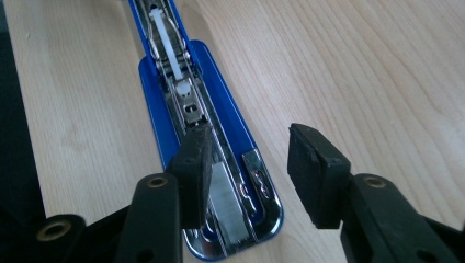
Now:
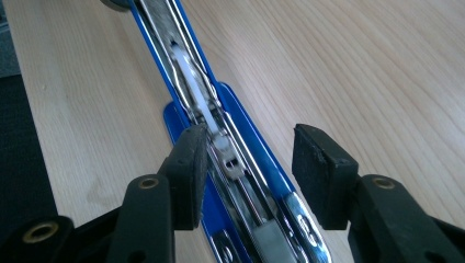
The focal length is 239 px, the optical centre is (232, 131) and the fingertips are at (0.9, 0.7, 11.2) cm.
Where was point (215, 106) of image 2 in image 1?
[183, 58]
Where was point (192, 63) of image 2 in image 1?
[166, 19]
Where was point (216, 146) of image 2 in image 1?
[178, 91]
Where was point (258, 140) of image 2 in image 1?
[229, 101]
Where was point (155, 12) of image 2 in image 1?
out of view
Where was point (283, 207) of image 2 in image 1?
[241, 162]
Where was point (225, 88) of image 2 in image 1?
[203, 48]
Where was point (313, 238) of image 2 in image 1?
[266, 192]
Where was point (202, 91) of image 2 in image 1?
[173, 45]
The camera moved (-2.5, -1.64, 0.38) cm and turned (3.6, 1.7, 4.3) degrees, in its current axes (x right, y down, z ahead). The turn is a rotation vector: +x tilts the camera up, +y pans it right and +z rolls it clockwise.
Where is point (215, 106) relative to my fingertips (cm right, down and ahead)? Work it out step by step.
In image 1: (183, 58)
Lens distortion: small
With the camera's turn undone = (183, 58) rotated by (-3.6, -1.7, -4.3) degrees = (172, 78)
Parallax in x = 172 - 215 = -43 px
Pixels from centre = 172 - 232 = -60 px
Depth = (focal length * move right - pixels from centre * move ahead) / parallax = (239 * (-2.5) - (-60) * 0.38) / (-43) = (-597.5 - (-22.8)) / (-43) = -574.7 / (-43) = 13.4 cm
Right of the camera = (x - centre x) * depth / focal length = (215 - 232) * 13.4 / 239 = -1.0 cm
Down from the camera = (y - centre y) * depth / focal length = (106 - 131) * 13.4 / 239 = -1.4 cm
From the fingertips = (right, down, depth) - fingertips = (-1.0, -1.4, 13.4) - (0.9, 0.7, 11.2) = (-1.9, -2.1, 2.2) cm
Between the fingers? no
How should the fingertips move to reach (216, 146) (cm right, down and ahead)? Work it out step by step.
In image 1: (178, 91)
Lens distortion: small
With the camera's turn undone = (178, 91) rotated by (-3.6, -1.7, -4.3) degrees = (169, 110)
Parallax in x = 169 - 216 = -47 px
Pixels from centre = 169 - 232 = -63 px
Depth = (focal length * move right - pixels from centre * move ahead) / parallax = (239 * (-2.5) - (-63) * 0.38) / (-47) = (-597.5 - (-23.94)) / (-47) = -573.56 / (-47) = 12.2 cm
Right of the camera = (x - centre x) * depth / focal length = (216 - 232) * 12.2 / 239 = -0.8 cm
Down from the camera = (y - centre y) * depth / focal length = (146 - 131) * 12.2 / 239 = 0.8 cm
From the fingertips = (right, down, depth) - fingertips = (-0.8, 0.8, 12.2) - (0.9, 0.7, 11.2) = (-1.7, 0.1, 1.0) cm
Between the fingers? maybe
